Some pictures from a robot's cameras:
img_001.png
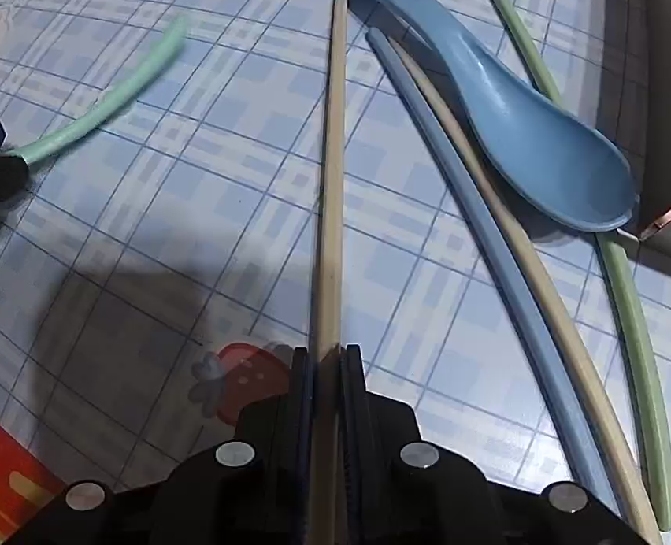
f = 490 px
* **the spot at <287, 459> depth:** 8.0 centimeters
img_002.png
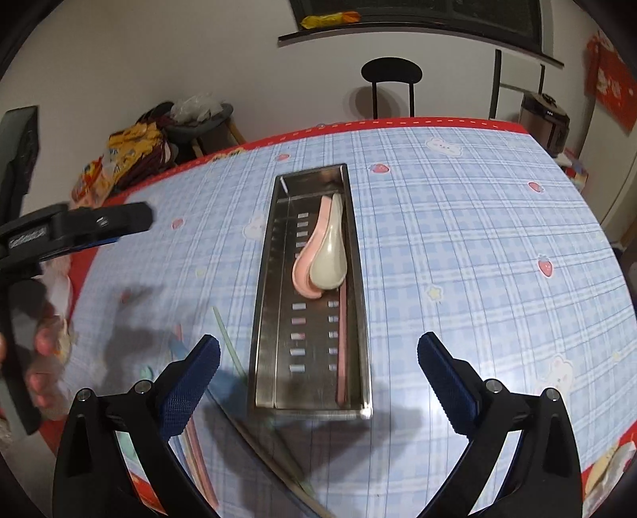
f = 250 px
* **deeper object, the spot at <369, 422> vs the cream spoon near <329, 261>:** the cream spoon near <329, 261>
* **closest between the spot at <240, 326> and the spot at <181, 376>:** the spot at <181, 376>
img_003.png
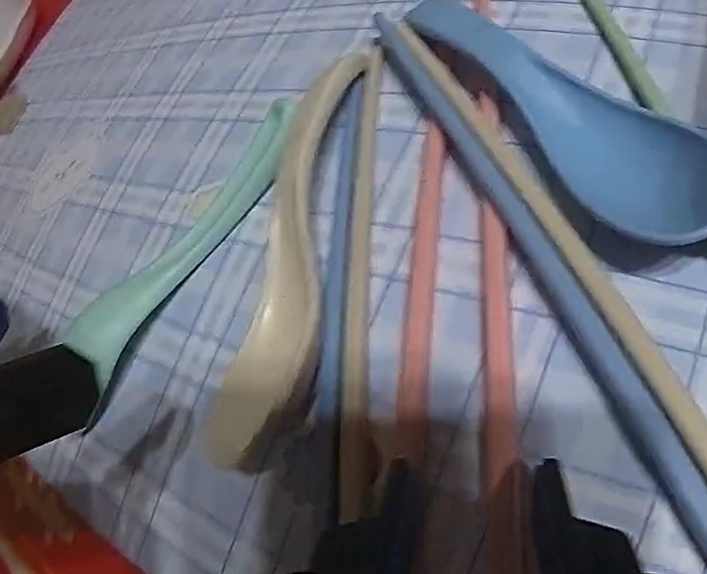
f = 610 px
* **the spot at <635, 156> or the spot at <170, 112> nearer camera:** the spot at <635, 156>
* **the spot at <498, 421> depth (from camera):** 14.1 centimeters
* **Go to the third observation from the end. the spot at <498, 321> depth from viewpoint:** 13.3 centimeters
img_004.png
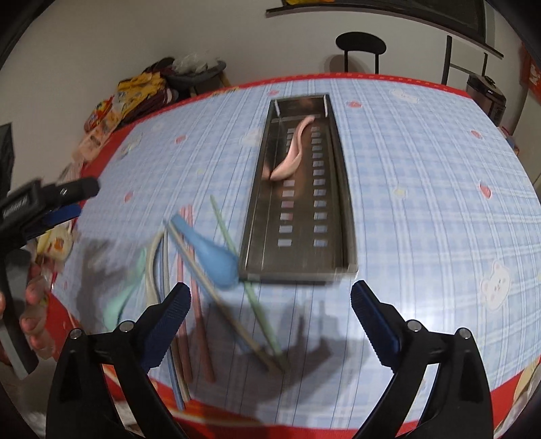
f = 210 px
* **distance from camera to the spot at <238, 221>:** 24.5 centimeters
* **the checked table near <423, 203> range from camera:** 19.5 centimeters
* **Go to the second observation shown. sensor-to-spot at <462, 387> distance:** 6.4 centimeters
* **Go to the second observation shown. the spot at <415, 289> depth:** 23.1 centimeters
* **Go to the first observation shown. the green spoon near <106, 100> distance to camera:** 16.1 centimeters
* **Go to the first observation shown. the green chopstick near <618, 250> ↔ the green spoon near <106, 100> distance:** 18.5 centimeters
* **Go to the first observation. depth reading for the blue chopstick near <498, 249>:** 13.6 centimeters
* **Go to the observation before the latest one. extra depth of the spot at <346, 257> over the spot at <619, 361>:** 5.4 centimeters
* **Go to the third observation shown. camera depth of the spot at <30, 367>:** 11.6 centimeters
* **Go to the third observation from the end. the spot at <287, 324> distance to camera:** 24.0 centimeters
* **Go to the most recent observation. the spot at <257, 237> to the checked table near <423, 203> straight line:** 19.7 centimeters
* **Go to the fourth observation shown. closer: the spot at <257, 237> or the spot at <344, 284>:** the spot at <344, 284>
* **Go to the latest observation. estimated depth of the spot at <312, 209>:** 22.7 centimeters
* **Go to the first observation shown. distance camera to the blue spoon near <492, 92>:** 13.9 centimeters
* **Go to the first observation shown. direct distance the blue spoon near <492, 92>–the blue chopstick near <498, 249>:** 5.0 centimeters
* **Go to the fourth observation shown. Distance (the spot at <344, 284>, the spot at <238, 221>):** 13.8 centimeters
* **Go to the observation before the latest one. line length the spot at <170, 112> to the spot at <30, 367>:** 18.9 centimeters
